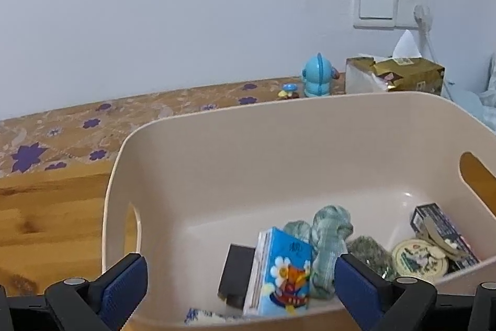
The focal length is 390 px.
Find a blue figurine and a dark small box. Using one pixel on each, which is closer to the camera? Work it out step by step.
Blue figurine: at (319, 75), depth ≈ 57.9 cm
Dark small box: at (437, 222), depth ≈ 32.8 cm
Compare the depths: 32.8 < 57.9
Closer: dark small box
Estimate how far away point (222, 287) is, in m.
0.281
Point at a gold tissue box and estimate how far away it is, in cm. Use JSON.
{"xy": [397, 73], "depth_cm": 52.3}
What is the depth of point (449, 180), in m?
0.340
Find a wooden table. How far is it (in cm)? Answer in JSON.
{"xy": [8, 227], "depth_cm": 39.1}
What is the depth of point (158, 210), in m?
0.348
